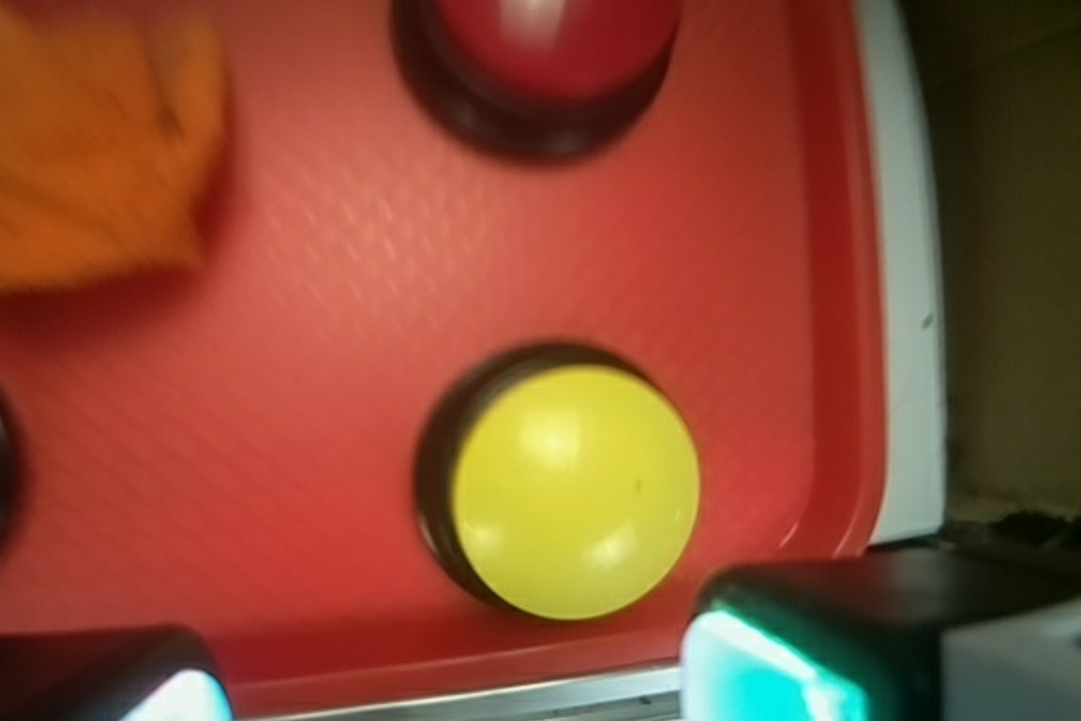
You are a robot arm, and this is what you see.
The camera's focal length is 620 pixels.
Q: What does the yellow button measure across?
A: 7 cm
